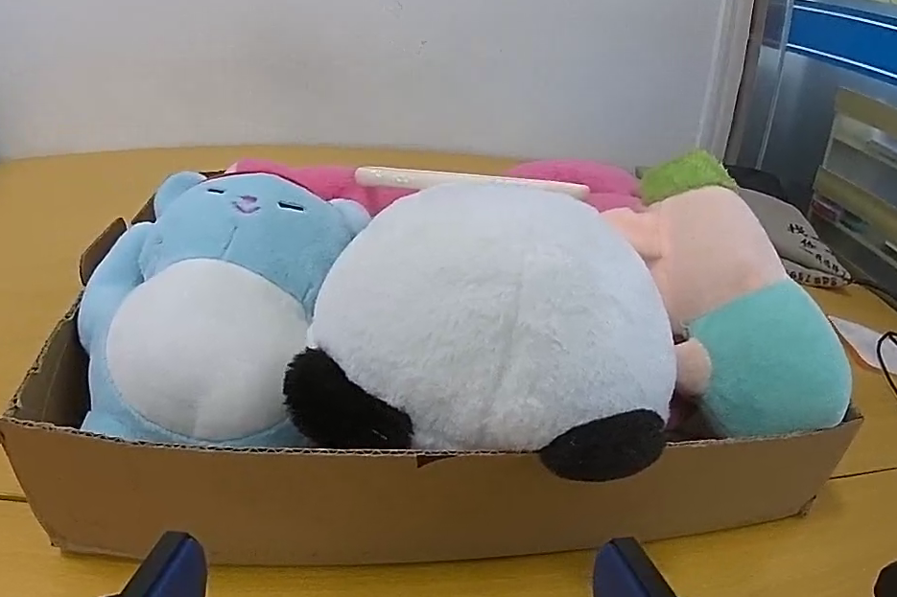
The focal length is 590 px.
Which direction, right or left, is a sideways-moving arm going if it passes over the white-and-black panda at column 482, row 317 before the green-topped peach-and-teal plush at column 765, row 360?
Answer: Right
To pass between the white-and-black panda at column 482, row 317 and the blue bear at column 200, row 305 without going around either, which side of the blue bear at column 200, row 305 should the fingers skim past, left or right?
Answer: Right
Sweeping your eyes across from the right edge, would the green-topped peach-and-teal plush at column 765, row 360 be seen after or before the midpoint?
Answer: Before
